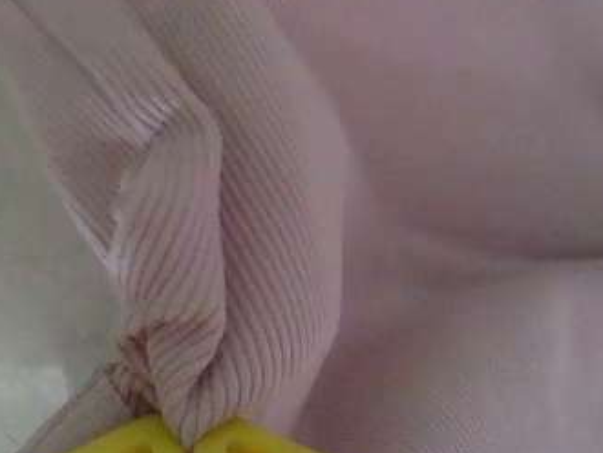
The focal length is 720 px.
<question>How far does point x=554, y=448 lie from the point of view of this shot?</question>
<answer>It's 21.9cm away.</answer>
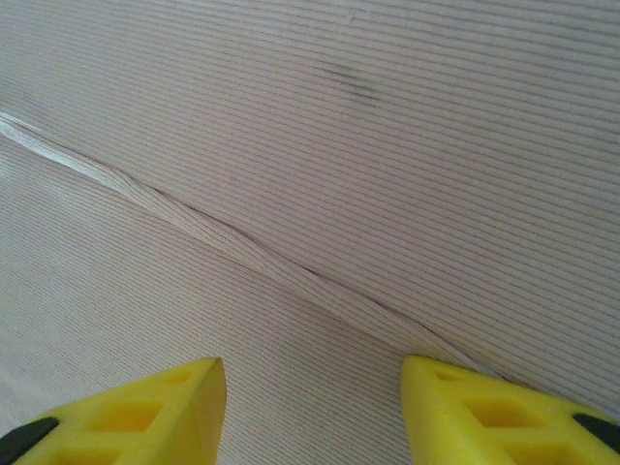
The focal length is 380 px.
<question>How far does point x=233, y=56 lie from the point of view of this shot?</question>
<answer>It's 10.3cm away.</answer>
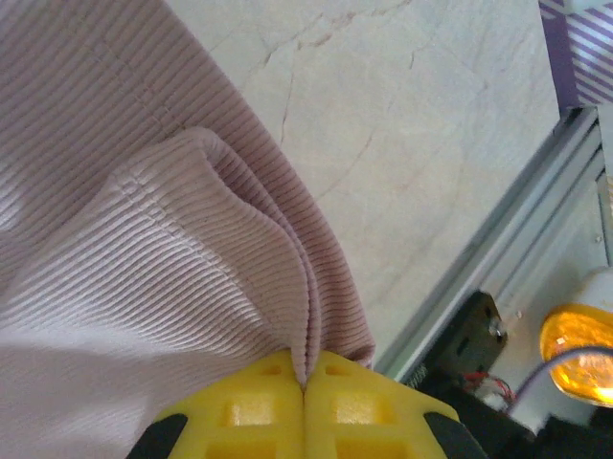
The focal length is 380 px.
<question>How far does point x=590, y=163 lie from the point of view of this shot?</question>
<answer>It's 36.3cm away.</answer>
